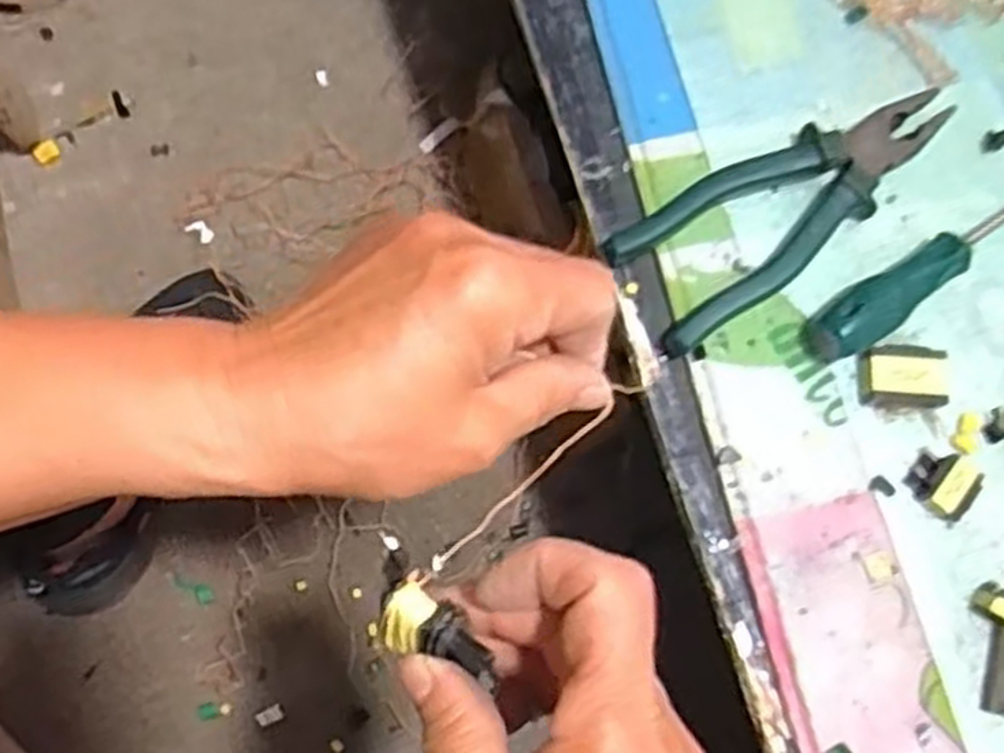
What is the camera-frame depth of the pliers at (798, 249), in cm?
53.1
